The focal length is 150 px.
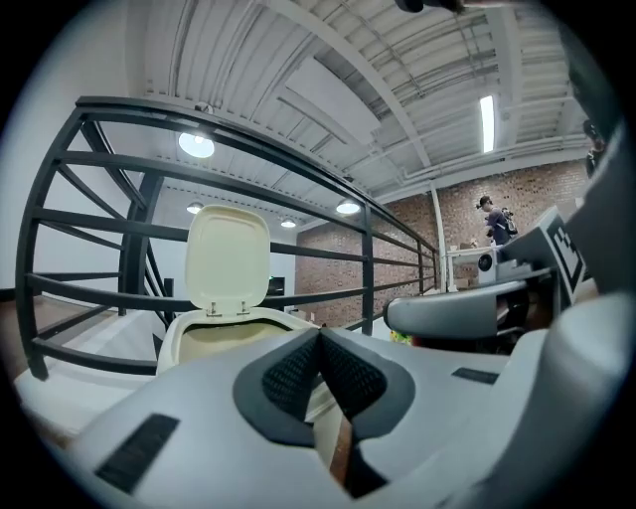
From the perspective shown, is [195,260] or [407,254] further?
[407,254]

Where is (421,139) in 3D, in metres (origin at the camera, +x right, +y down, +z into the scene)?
(2.394, -2.652, 2.570)

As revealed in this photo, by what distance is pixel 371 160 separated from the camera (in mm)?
3260

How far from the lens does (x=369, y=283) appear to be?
1.011m

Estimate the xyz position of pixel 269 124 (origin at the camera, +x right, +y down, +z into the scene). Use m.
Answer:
(-1.033, -2.732, 2.513)

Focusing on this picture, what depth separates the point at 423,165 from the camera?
3.098 m

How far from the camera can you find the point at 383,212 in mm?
1241

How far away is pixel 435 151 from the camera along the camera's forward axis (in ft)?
9.186

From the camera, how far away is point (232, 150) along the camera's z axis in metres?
3.103

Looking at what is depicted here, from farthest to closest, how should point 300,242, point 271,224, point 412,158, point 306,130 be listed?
point 300,242 → point 271,224 → point 412,158 → point 306,130

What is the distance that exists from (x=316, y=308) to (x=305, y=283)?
1.331m

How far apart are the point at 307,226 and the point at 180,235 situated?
7.062m

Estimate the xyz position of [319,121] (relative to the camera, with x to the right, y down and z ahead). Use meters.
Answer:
(0.015, -2.392, 2.200)

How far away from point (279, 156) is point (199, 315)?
679 millimetres

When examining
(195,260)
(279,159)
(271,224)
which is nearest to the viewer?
(195,260)

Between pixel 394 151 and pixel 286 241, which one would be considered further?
pixel 286 241

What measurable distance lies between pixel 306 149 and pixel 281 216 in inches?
158.54

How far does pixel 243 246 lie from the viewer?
41.5 cm

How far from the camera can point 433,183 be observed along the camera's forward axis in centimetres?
340.1

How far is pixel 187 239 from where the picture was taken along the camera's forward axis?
38.0cm

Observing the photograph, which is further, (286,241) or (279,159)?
(286,241)

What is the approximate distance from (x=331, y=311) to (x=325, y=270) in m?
1.706

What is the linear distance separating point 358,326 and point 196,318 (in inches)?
36.93
